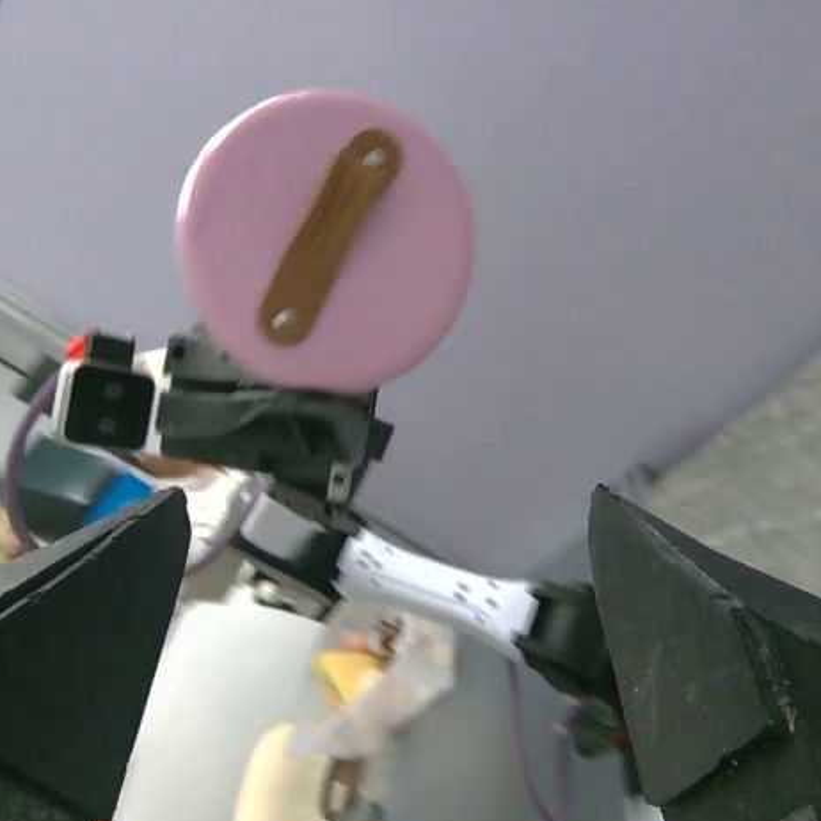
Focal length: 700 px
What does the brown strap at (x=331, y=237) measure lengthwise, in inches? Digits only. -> 3.3
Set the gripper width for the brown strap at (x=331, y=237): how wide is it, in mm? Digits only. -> 18
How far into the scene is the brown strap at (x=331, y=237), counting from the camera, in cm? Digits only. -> 24.1
